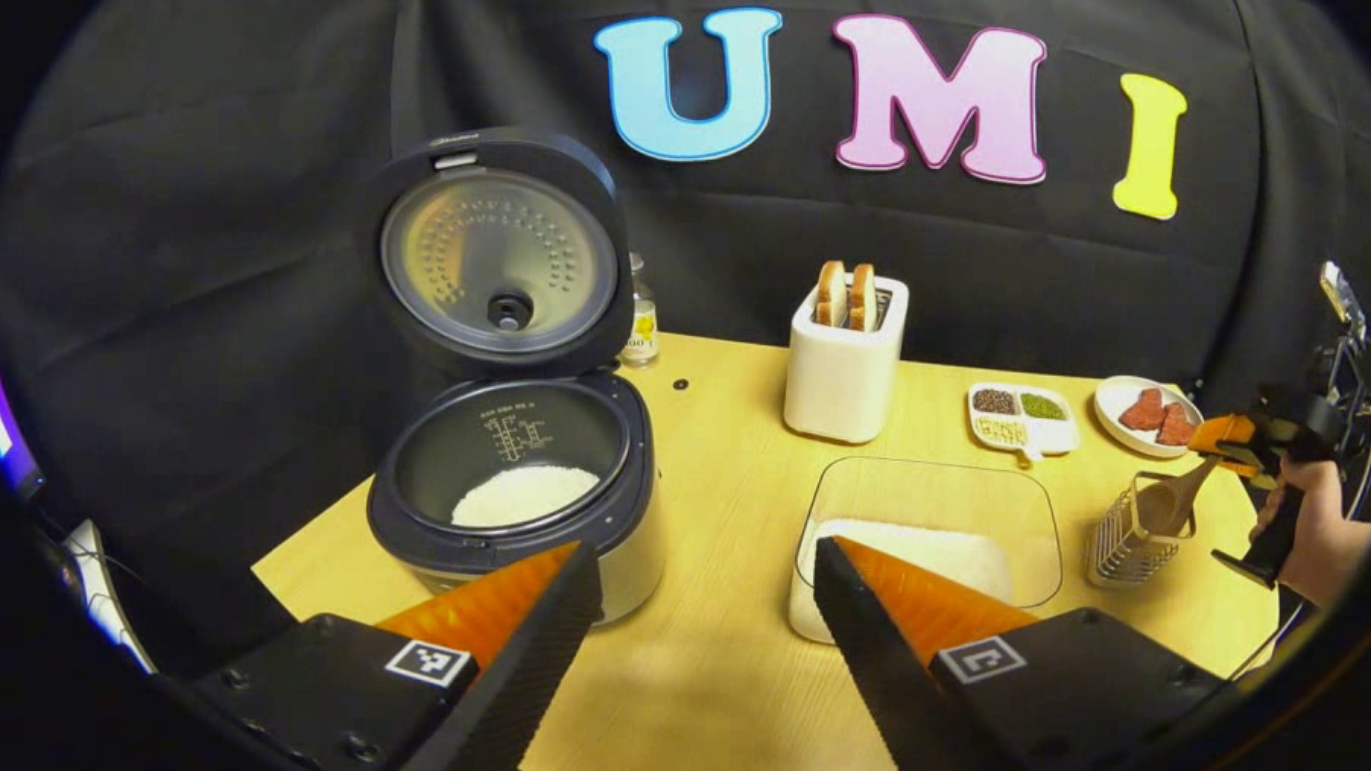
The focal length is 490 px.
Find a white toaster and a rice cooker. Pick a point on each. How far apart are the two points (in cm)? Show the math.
White toaster: pixel (845, 362), depth ≈ 51.1 cm
Rice cooker: pixel (516, 484), depth ≈ 43.6 cm
Gap in the image plane ≈ 36.7 cm
Depth gap = 51.1 - 43.6 = 7.5 cm
Distance = sqrt(gap in the image plane^2 + depth gap^2) = sqrt(36.7^2 + 7.5^2) = 37.5 cm
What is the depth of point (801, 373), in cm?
54.7
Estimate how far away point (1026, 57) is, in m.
0.526
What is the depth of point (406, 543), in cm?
25.6
